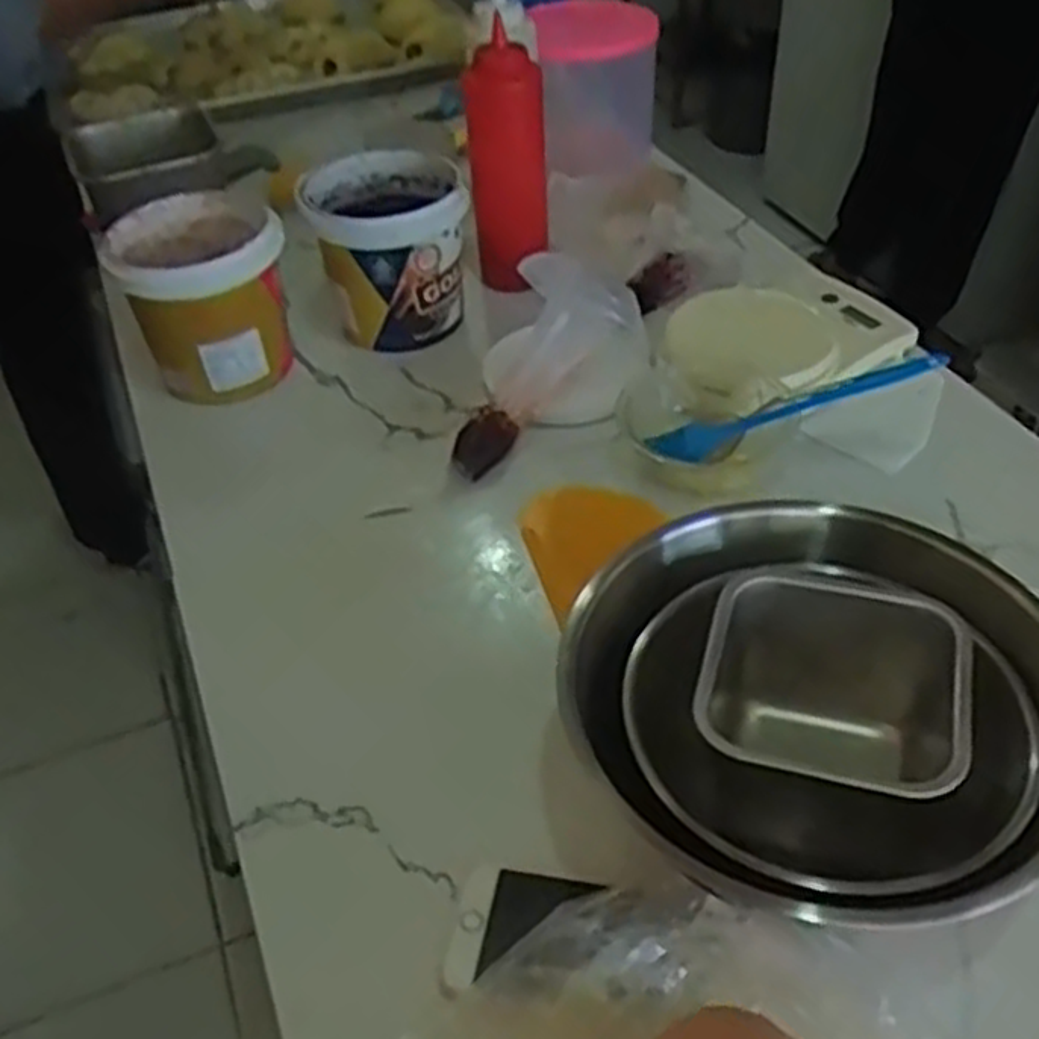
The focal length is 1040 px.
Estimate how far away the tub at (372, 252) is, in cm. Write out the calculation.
Edge pixels: (382, 149), (382, 352)
Physical span ≈ 16.9 cm
Span in pixels = 352 - 149 = 203 px
Depth = focal length × physical span / span in pixels = 1040 × 16.9 / 203 = 86.6 cm
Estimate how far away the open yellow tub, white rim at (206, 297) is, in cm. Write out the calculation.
Edge pixels: (197, 192), (197, 403)
Physical span ≈ 16.7 cm
Span in pixels = 403 - 192 = 211 px
Depth = focal length × physical span / span in pixels = 1040 × 16.7 / 211 = 82.3 cm
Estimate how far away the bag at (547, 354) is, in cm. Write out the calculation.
Edge pixels: (451, 459), (631, 290)
Physical span ≈ 17.6 cm
Span in pixels = √((631 - 451)² + (459 - 290)²) = 247 px
Depth = focal length × physical span / span in pixels = 1040 × 17.6 / 247 = 74.1 cm
